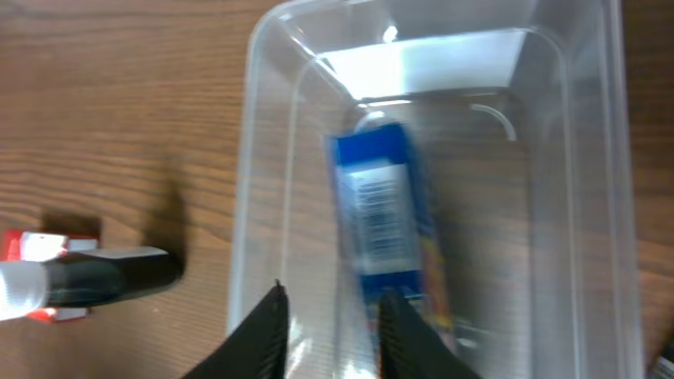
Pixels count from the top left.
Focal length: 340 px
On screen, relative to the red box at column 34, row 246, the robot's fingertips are lower.
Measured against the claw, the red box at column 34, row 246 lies left.
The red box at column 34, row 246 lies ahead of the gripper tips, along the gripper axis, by 16.3 cm.
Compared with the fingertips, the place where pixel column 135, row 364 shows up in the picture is lower.
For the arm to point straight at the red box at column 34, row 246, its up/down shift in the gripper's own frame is 9.1 cm down.
